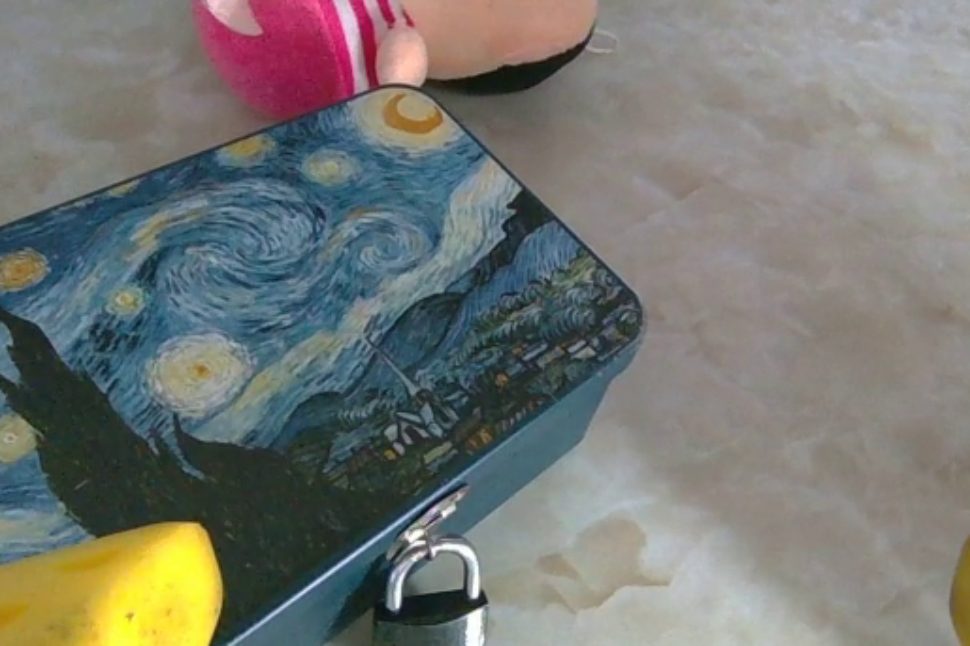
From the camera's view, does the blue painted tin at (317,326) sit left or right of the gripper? left
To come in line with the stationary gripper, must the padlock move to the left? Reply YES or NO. NO
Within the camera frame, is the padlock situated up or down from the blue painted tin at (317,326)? down
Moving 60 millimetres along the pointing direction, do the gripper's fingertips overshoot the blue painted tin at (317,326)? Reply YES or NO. NO
